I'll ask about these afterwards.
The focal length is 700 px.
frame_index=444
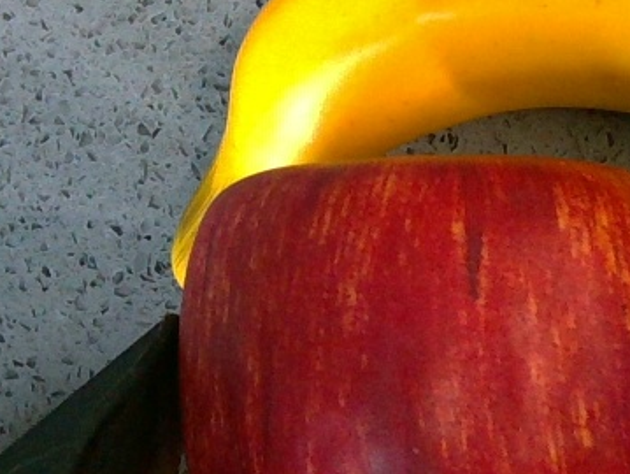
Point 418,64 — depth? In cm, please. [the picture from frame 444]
10.6cm
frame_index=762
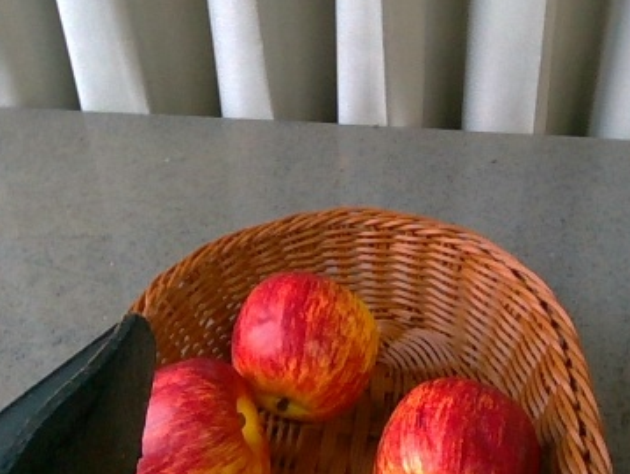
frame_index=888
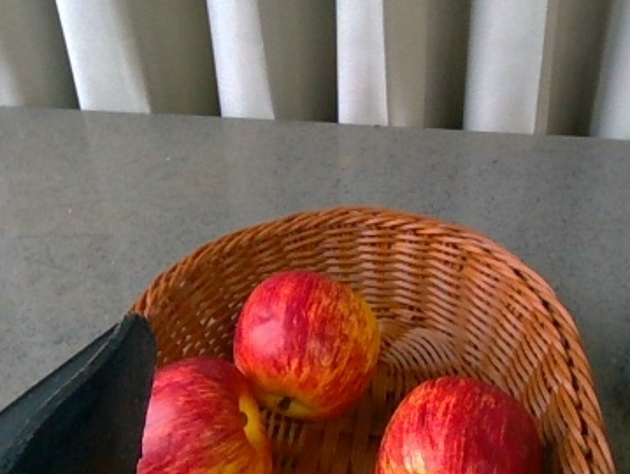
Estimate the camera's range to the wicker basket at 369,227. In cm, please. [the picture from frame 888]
43.6cm
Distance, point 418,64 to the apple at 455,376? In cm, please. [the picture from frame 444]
5.7cm
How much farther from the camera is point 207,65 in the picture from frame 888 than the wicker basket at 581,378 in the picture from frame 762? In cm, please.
42.6cm
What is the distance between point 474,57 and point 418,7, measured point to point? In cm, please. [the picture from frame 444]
1.1cm
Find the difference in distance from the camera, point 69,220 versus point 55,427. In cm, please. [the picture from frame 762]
50.3cm
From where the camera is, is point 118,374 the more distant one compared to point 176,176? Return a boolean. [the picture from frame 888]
False
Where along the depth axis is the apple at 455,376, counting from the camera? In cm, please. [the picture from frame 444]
6.5cm
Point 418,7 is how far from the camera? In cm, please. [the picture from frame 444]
10.4cm
